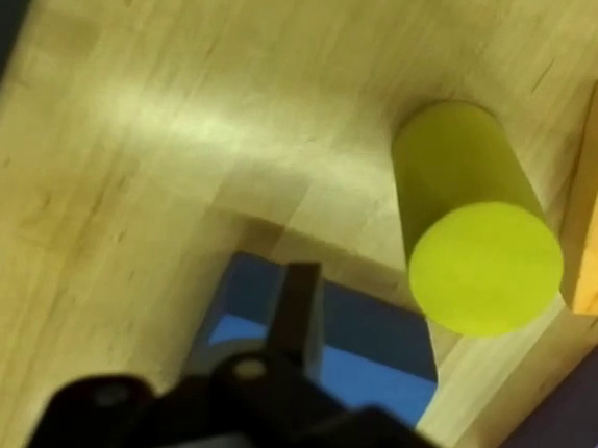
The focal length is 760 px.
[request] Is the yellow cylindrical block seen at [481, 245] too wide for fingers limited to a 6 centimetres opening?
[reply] no
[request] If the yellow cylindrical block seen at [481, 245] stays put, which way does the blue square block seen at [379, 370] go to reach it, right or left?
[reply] right
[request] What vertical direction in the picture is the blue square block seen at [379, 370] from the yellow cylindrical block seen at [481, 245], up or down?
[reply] down
